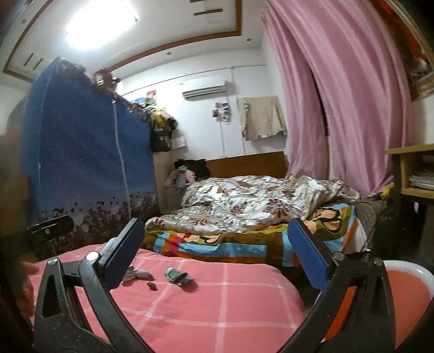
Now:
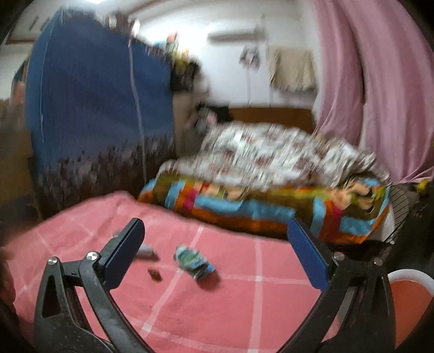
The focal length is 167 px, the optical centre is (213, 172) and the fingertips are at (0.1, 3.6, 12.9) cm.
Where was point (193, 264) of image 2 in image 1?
[178, 275]
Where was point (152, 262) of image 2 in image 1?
[149, 280]
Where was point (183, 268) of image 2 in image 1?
[172, 282]
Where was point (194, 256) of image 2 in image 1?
[178, 272]
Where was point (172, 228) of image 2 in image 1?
[162, 260]
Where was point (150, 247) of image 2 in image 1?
[147, 271]
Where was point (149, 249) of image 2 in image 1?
[146, 272]
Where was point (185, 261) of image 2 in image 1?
[172, 276]
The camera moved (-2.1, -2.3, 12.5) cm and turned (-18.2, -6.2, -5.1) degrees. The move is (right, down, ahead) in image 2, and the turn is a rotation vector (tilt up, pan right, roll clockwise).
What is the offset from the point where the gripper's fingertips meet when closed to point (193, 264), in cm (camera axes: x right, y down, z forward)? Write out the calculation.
Match in image 1: (178, 275)
Lens distortion: too large to triangulate
Depth ≈ 18.2 cm
Right of the camera ≈ -2.5 cm
Down from the camera ≈ 11.3 cm
From the fingertips = (right, down, depth) - fingertips = (-2.5, 11.3, 18.2) - (0.1, 3.6, 12.9) = (-2.6, 7.7, 5.3) cm
Between the fingers? no
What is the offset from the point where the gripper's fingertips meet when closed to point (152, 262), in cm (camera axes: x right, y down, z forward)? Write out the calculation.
Match in image 1: (149, 280)
Lens distortion: too large to triangulate
Depth ≈ 21.2 cm
Right of the camera ≈ -9.1 cm
Down from the camera ≈ 13.4 cm
From the fingertips = (right, down, depth) - fingertips = (-9.1, 13.4, 21.2) - (0.1, 3.6, 12.9) = (-9.2, 9.8, 8.3) cm
Between the fingers? no
